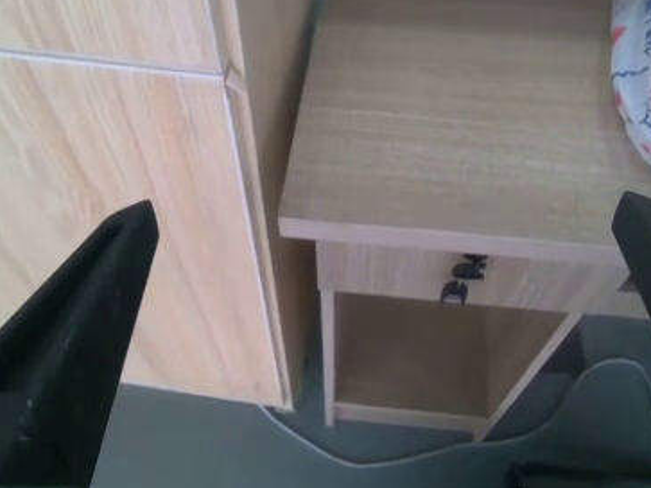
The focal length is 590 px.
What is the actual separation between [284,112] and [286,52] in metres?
0.059

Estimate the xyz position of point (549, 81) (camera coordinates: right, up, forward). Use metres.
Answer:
(0.227, 0.164, 0.604)

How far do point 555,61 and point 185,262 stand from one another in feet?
1.490

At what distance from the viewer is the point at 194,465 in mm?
1088

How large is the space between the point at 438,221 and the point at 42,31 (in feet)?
1.106

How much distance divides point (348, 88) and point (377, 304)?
23.68 inches

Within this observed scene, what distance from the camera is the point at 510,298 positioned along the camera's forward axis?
0.604 m

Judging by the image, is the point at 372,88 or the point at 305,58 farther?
the point at 305,58

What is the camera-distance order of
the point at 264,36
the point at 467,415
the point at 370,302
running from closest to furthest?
the point at 264,36 → the point at 467,415 → the point at 370,302

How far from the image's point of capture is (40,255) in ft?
2.339

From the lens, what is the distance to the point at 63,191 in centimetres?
59.3

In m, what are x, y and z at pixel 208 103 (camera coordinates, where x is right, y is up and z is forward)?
(-0.091, 0.108, 0.461)

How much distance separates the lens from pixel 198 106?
1.532 ft

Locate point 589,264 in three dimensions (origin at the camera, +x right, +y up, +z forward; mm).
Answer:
(239, -19, 542)

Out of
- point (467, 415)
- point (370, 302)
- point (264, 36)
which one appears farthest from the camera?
point (370, 302)

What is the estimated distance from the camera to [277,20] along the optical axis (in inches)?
20.81

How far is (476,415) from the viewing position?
1020mm

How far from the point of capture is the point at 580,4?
67.8cm

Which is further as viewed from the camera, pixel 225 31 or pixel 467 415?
pixel 467 415

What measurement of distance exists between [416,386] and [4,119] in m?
0.772

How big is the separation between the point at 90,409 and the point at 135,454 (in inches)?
43.76

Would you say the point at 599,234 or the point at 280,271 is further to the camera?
the point at 280,271

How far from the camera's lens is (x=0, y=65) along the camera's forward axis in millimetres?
462
